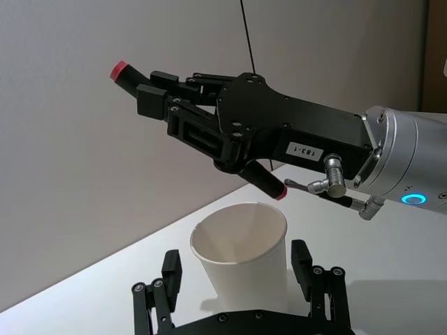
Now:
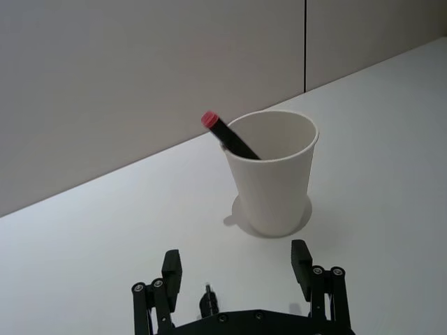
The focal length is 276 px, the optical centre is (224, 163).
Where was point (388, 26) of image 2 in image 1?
[338, 106]
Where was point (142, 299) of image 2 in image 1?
on the gripper
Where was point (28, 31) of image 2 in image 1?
[5, 148]
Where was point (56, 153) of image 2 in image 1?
[25, 258]
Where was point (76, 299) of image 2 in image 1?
out of view
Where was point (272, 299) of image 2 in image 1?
out of view
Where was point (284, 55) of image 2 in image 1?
hidden
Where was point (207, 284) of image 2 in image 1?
out of view
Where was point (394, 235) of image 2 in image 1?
[365, 315]
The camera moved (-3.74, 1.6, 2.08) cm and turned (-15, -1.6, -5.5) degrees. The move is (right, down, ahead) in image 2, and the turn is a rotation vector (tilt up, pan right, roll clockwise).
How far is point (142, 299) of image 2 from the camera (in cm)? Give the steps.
Same point in image 1: it moves with the camera, so can't triangulate
Depth by eye ≈ 14.9 cm
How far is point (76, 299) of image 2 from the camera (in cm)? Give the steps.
Same point in image 1: out of view, so can't triangulate
Depth by eye ≈ 26.5 cm
